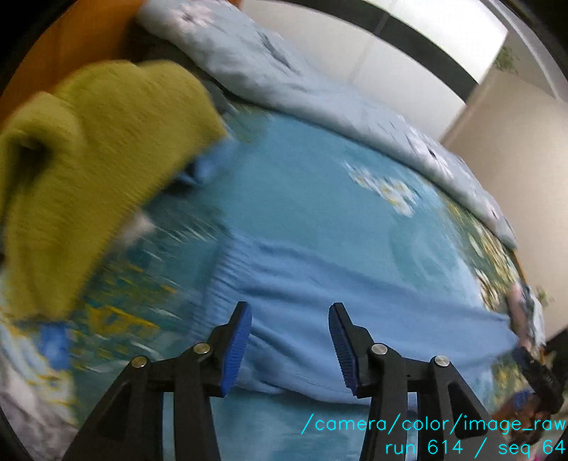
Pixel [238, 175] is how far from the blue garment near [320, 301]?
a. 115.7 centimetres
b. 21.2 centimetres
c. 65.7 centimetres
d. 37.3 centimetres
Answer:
b
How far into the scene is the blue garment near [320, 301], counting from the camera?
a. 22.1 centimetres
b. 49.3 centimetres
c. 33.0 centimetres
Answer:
a
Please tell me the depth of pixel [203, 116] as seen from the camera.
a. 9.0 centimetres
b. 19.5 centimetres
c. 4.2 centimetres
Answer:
b
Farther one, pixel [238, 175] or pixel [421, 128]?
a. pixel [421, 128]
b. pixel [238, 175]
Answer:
a
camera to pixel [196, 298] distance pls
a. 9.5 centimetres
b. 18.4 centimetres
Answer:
b
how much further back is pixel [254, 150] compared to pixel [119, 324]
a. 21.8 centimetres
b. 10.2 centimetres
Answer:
a
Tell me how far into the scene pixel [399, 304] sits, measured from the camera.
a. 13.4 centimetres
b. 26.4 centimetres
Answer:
b
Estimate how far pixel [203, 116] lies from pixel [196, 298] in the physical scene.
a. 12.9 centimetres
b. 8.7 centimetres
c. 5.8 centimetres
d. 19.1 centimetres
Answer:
d
